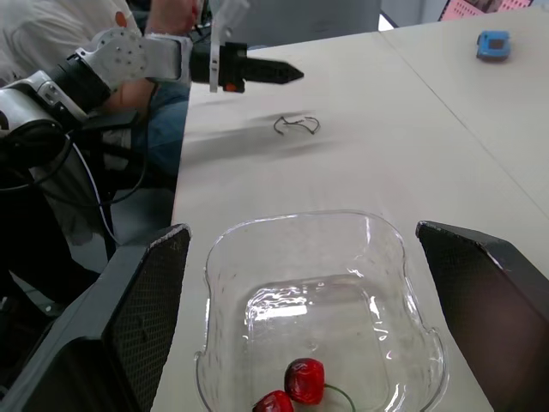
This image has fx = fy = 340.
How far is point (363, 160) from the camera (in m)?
0.421
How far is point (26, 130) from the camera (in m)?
0.338
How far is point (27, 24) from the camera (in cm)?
66.1
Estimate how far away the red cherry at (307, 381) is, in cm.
25.1
